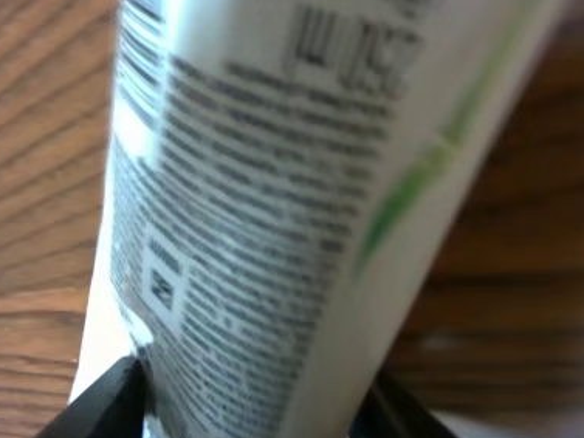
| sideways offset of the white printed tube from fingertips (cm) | right by 0.9 |
